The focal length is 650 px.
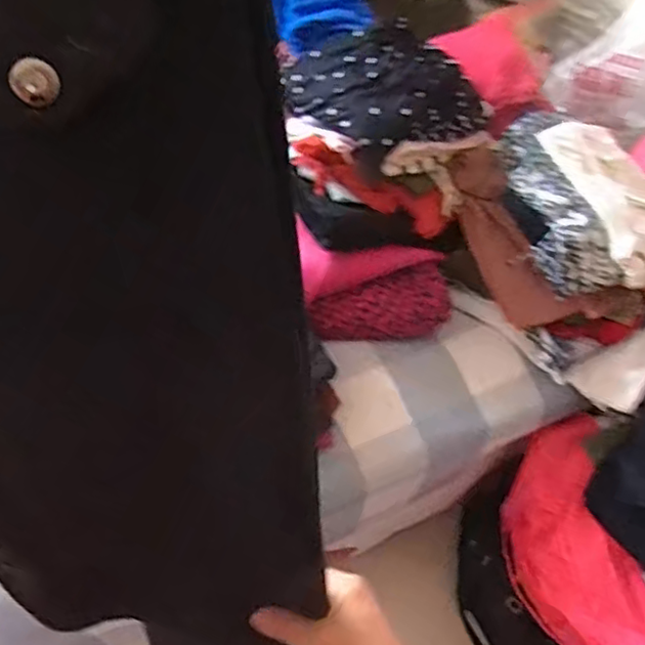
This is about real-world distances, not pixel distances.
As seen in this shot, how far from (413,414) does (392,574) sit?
1.676 ft

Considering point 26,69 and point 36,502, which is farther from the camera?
point 36,502

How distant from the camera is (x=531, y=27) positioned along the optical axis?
149.8 cm

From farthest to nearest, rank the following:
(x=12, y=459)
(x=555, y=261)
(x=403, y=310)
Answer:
(x=403, y=310), (x=555, y=261), (x=12, y=459)

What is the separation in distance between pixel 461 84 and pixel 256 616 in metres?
0.780

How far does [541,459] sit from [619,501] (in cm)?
13.8

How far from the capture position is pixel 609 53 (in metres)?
1.195

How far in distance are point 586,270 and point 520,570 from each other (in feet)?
1.757

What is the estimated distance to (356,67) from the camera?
0.958 metres

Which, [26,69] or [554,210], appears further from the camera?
[554,210]

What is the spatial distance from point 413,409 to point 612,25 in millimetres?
912

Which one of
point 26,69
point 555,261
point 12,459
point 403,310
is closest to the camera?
point 26,69

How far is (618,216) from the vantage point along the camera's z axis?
2.853 feet

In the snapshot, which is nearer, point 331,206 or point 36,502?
point 36,502

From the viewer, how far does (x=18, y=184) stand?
0.223 m

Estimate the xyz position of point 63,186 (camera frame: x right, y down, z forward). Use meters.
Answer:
(-0.092, -0.048, 0.230)

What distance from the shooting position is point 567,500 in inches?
40.67

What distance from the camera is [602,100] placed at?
1244 mm

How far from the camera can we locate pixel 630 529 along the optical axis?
0.981 metres

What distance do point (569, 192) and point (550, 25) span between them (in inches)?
32.27

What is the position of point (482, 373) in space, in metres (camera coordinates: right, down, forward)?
(0.254, 0.080, 1.025)

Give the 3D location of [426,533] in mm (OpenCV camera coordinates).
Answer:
(208, 423, 1292)

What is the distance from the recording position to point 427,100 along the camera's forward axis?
3.066 feet
